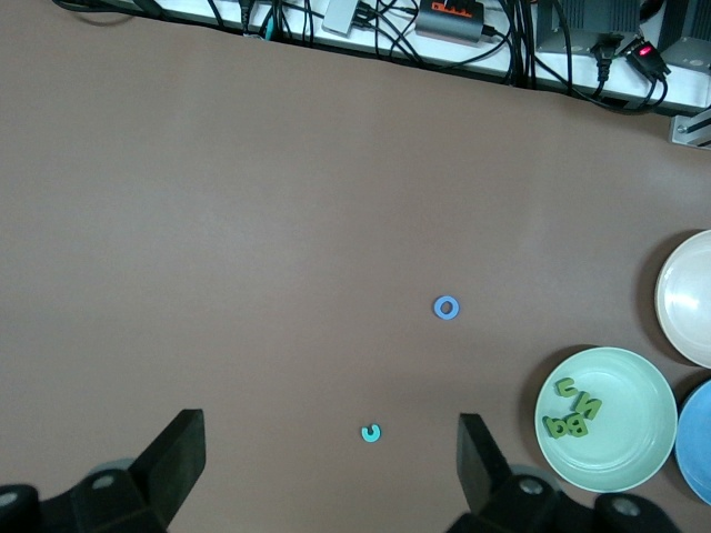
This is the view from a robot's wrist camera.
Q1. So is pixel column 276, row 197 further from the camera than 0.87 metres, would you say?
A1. No

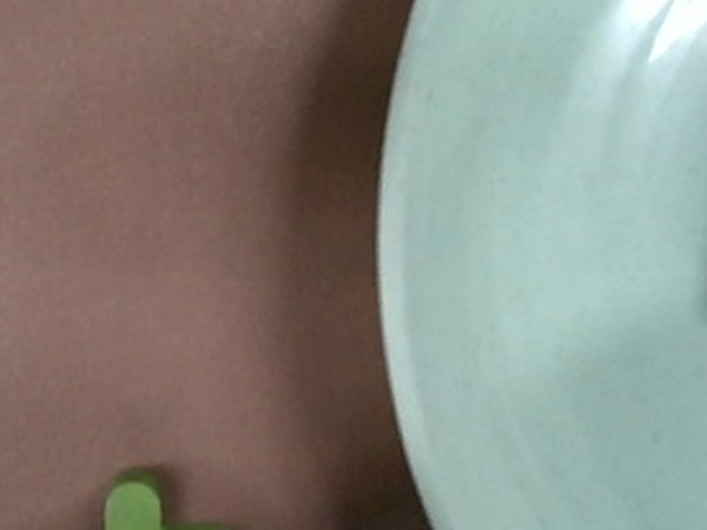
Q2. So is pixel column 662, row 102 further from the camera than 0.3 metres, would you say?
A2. No

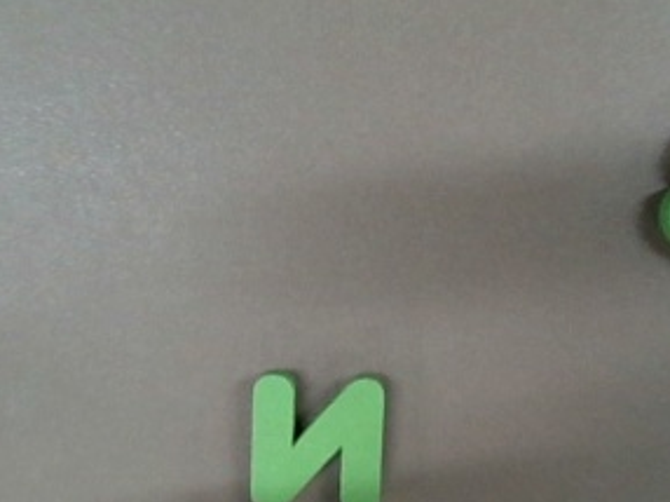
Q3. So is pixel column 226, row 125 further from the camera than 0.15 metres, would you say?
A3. Yes

